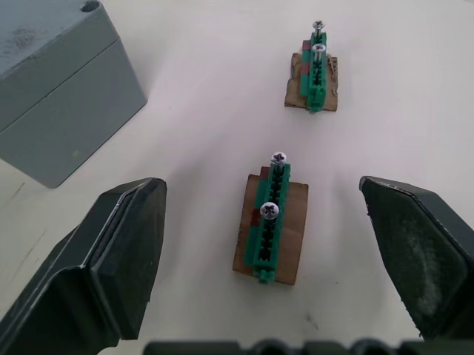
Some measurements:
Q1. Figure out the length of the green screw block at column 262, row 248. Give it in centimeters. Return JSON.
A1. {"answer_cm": 4.0}

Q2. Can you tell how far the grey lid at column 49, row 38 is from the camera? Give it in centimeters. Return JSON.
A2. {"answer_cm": 10.5}

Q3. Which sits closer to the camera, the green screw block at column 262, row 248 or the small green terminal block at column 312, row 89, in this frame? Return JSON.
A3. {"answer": "green screw block"}

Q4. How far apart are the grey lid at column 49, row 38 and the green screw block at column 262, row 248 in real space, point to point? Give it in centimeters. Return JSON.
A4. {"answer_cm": 10.6}

